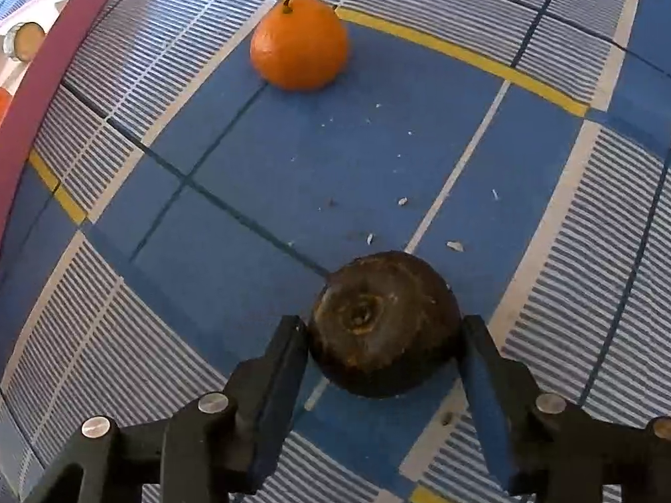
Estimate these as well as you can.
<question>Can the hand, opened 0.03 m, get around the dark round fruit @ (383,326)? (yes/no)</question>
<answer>no</answer>
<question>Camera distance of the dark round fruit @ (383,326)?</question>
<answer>0.107 m</answer>
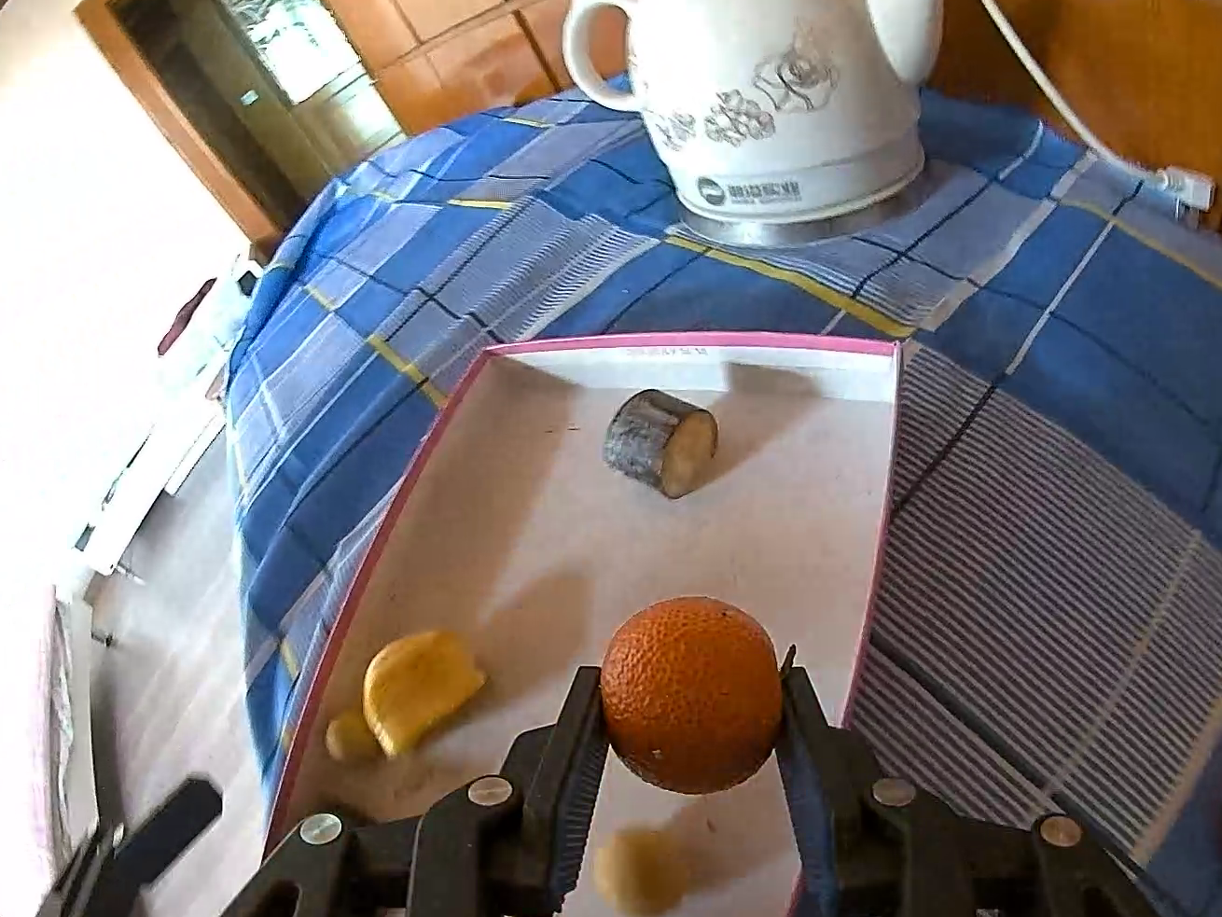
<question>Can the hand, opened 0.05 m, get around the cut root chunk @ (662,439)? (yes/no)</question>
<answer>yes</answer>
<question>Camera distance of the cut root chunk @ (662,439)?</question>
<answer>0.185 m</answer>
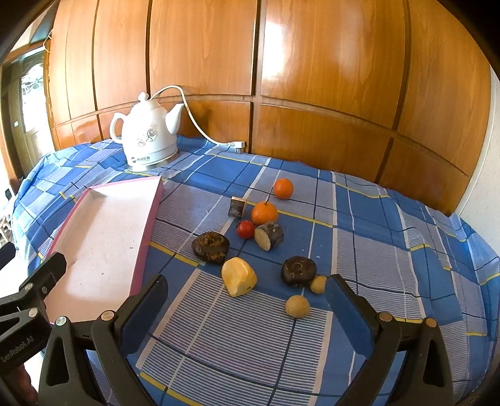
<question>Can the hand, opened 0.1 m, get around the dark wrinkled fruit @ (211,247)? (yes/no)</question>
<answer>yes</answer>
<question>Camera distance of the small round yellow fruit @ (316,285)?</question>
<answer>0.206 m</answer>
